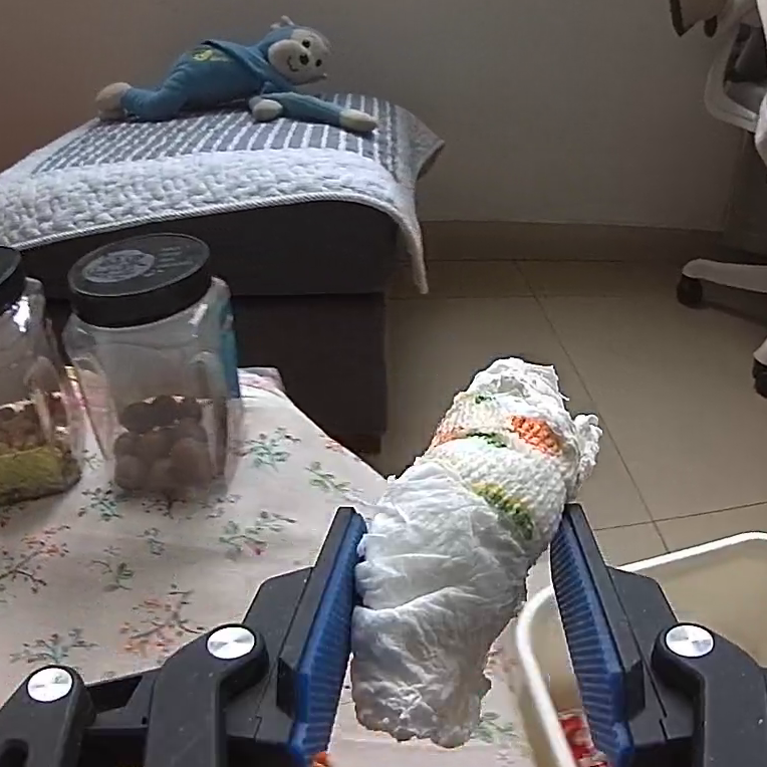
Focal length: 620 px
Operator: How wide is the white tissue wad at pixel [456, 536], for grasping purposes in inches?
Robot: 1
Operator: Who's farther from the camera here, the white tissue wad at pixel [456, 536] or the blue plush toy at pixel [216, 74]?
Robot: blue plush toy
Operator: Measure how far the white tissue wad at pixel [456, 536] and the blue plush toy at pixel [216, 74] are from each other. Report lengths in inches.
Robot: 36
